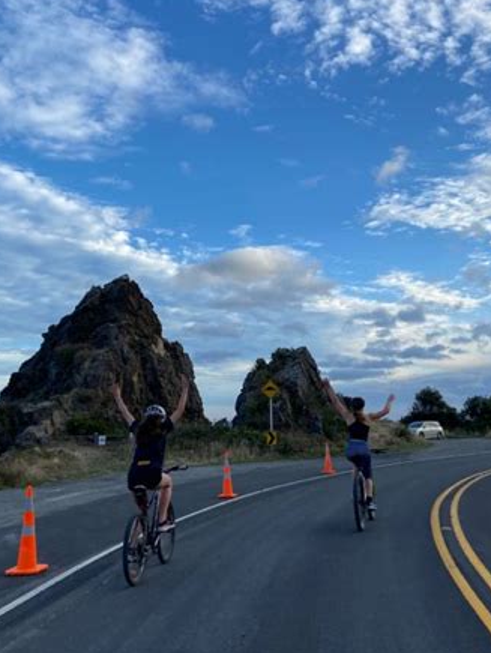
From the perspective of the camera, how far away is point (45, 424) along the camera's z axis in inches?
1828

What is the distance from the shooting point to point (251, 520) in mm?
14453

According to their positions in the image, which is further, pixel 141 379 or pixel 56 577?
pixel 141 379

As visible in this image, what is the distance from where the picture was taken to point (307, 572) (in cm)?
955

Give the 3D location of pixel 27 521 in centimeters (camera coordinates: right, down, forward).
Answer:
(-256, 229, 1002)

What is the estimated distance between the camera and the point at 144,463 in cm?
963

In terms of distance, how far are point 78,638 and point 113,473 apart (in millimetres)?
22344

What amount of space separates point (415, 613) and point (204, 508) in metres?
9.47

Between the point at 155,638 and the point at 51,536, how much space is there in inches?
255

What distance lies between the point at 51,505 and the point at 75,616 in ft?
33.5

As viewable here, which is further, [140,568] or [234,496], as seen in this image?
[234,496]

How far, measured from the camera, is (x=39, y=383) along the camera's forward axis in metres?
60.4

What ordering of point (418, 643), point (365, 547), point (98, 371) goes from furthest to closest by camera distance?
point (98, 371) → point (365, 547) → point (418, 643)

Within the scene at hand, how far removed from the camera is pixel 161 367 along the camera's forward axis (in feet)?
196

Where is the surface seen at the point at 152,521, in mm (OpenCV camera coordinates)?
(-1087, 2275, 9930)

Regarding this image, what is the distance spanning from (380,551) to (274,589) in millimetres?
2657

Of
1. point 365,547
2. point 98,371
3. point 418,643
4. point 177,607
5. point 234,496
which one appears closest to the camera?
point 418,643

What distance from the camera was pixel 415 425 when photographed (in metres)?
66.5

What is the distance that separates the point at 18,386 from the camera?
62.4m

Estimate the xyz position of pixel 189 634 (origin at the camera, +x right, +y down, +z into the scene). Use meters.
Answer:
(-0.45, 2.51, 7.00)

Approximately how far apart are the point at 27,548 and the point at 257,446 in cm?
3088

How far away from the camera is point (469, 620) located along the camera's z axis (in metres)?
7.31

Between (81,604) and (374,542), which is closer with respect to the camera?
(81,604)
